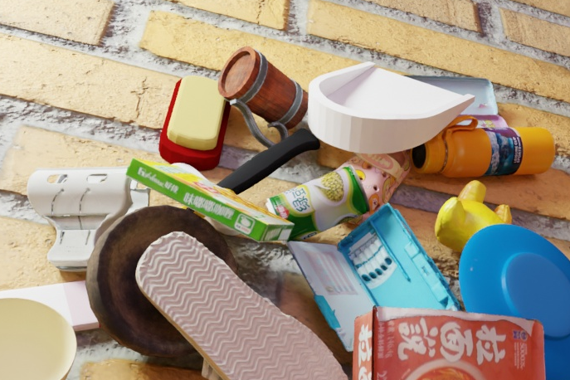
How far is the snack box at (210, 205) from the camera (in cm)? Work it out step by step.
Edges: (132, 158), (285, 242)
Physical span ≈ 20.1 cm
Span in the image = √((285 - 132)² + (242 - 158)²) = 175 px
Focal length ≈ 760 px
Depth = focal length × physical span / span in the image = 760 × 20.1 / 175 = 87.3 cm
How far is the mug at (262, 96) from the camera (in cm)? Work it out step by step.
Edges: (227, 61), (296, 127)
Physical span ≈ 13.6 cm
Span in the image = √((296 - 227)² + (127 - 61)²) = 95 px
Depth = focal length × physical span / span in the image = 760 × 13.6 / 95 = 108.8 cm
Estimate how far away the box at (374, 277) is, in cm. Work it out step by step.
Edges: (314, 299), (429, 255)
Physical span ≈ 15.2 cm
Span in the image = √((429 - 314)² + (299 - 255)²) = 123 px
Depth = focal length × physical span / span in the image = 760 × 15.2 / 123 = 93.9 cm
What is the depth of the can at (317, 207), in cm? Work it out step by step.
Edges: (272, 213), (358, 177)
Physical span ≈ 12.0 cm
Span in the image = √((358 - 272)² + (213 - 177)²) = 93 px
Depth = focal length × physical span / span in the image = 760 × 12.0 / 93 = 98.1 cm
